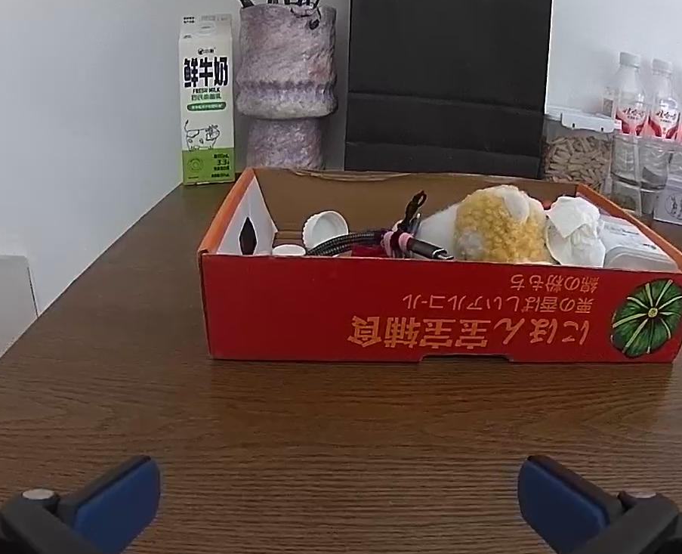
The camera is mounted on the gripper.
Question: the depth at the spot at pixel x=503, y=8?
Answer: around 63.8 cm

Question: Relative to the camera, is the spot at pixel x=310, y=15 nearer than the spot at pixel x=279, y=390? Return a boolean.
Answer: false

Question: depth of the spot at pixel x=29, y=52
Answer: around 78.2 cm

Question: What's the straight distance from the spot at pixel x=503, y=8 over to the spot at pixel x=208, y=487?
Answer: around 64.6 cm

Question: Let me check the distance from the spot at pixel x=310, y=15 to the spot at pixel x=112, y=317.
Answer: around 45.6 cm

Question: Which is closer: the spot at pixel x=195, y=162, the spot at pixel x=112, y=317?
Answer: the spot at pixel x=112, y=317

Question: dist the spot at pixel x=29, y=52 to the spot at pixel x=279, y=390?
Answer: around 79.9 cm

